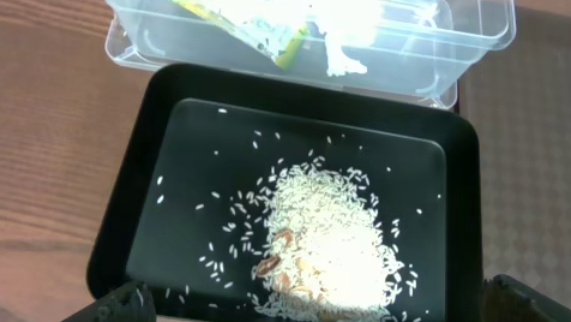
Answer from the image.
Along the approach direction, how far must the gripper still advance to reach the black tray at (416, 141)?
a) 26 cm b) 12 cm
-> a
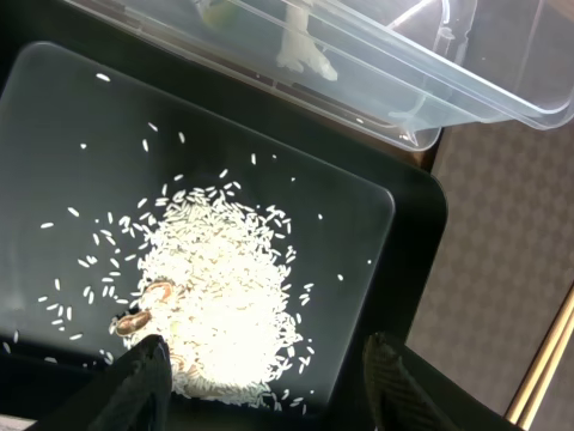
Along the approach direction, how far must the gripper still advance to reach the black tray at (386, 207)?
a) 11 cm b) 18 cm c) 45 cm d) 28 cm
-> b
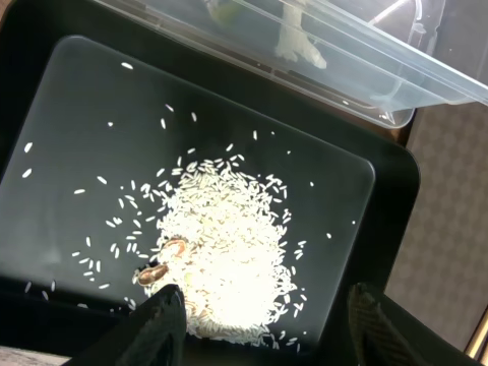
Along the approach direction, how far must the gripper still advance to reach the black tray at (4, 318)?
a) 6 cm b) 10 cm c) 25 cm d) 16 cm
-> a
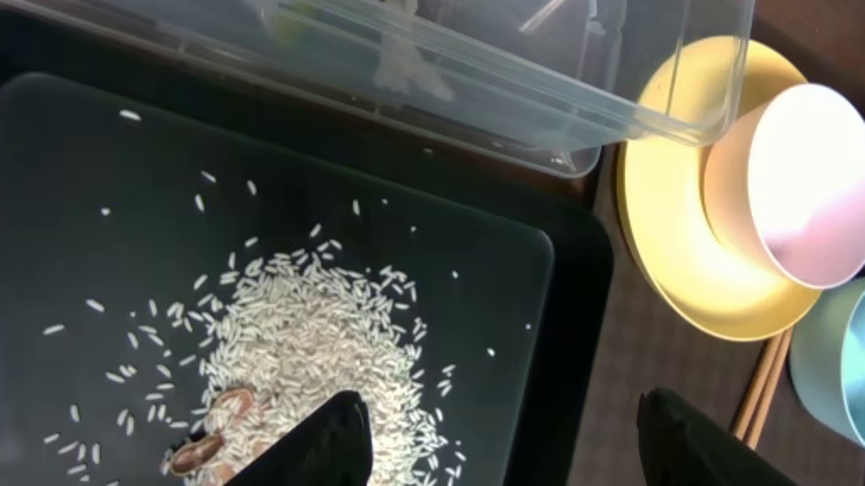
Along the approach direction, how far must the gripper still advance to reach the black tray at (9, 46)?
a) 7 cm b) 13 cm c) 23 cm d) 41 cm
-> b
